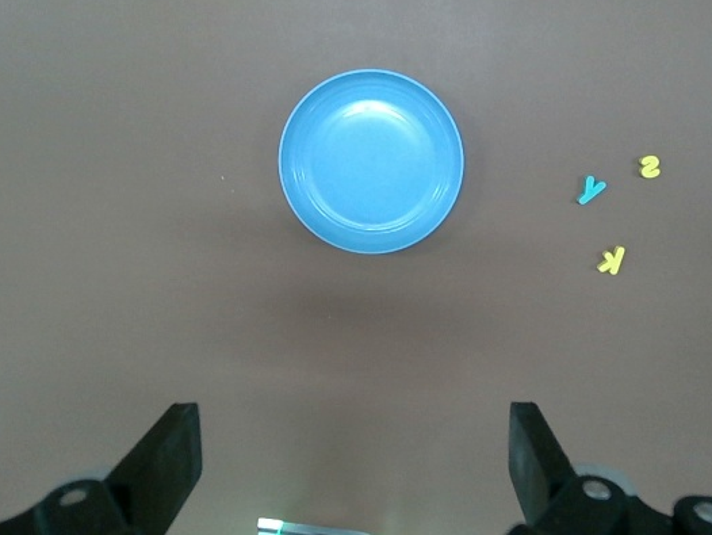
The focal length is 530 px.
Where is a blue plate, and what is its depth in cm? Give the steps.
Pixel: (372, 155)
Edges: (279, 161), (463, 161)
Size in the image = 463 - 279 = 184 px
Actual size ≈ 19.7 cm
Depth = focal length · actual size / size in the image = 530 · 19.7 / 184 = 56.7 cm
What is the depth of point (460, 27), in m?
0.555
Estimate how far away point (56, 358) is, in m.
0.632
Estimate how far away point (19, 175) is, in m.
0.589
